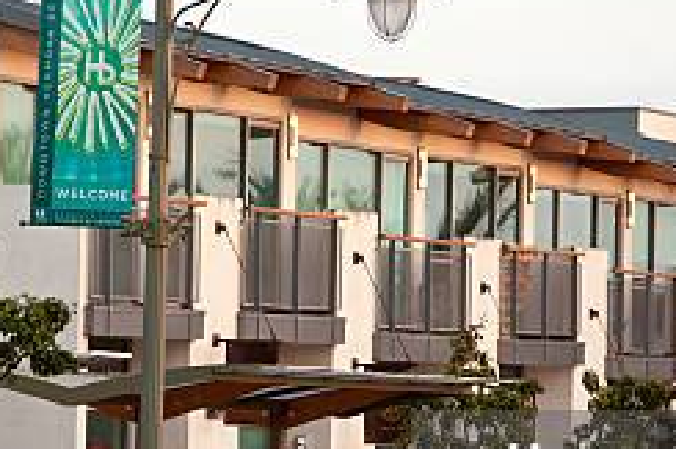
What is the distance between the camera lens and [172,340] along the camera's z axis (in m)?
41.6

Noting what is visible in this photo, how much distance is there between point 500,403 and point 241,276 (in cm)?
365

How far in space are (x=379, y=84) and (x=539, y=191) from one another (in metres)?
3.69

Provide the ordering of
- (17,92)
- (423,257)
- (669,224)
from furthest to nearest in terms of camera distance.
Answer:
(669,224)
(423,257)
(17,92)

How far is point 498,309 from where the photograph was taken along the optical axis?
49770mm

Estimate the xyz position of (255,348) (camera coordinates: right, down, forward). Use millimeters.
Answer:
(-1080, 1621, 44742)

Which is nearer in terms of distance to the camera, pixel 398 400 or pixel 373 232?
pixel 398 400

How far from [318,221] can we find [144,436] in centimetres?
1553

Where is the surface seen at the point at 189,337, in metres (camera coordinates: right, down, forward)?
(-1.81, 1.37, 41.60)

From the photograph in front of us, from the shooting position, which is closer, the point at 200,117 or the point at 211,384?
the point at 211,384

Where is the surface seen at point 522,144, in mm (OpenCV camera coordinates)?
(2777, -1201, 51652)

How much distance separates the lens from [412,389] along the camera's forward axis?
3303 centimetres

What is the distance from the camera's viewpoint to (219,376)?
102 feet

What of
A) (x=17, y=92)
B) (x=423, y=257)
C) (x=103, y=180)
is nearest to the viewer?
(x=103, y=180)

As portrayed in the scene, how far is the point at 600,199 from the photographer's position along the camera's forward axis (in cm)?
5545

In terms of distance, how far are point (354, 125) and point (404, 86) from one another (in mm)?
6175

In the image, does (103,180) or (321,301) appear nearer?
(103,180)

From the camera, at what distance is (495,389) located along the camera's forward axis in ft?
137

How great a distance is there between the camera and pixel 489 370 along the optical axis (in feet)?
144

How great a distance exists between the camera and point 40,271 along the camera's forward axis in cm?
3943

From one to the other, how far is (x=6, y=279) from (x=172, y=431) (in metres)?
3.05

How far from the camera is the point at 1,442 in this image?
39747 mm

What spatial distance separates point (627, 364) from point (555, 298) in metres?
2.86
